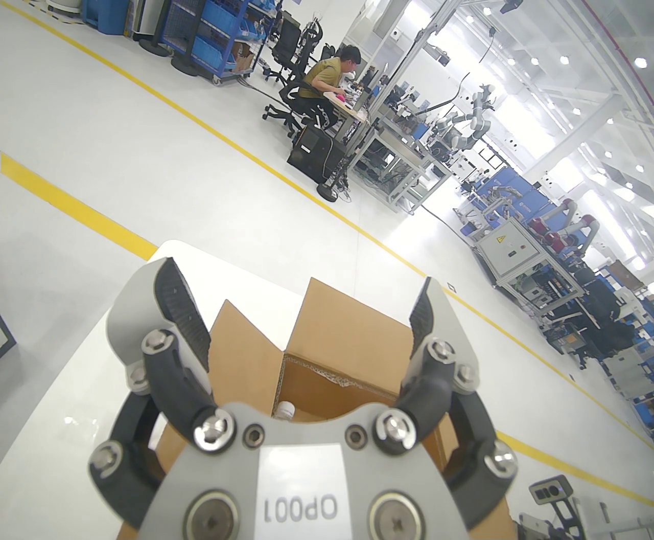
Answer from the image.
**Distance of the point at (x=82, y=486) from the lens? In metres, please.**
It's roughly 0.260 metres from the lens.

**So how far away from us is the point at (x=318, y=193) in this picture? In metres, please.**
Looks like 2.613 metres.

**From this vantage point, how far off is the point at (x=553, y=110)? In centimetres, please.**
The point at (x=553, y=110) sits about 528.5 centimetres away.

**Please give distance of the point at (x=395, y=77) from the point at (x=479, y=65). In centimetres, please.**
roughly 413.7 centimetres

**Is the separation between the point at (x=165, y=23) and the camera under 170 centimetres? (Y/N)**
N

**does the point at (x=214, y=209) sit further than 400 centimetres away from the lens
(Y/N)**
N

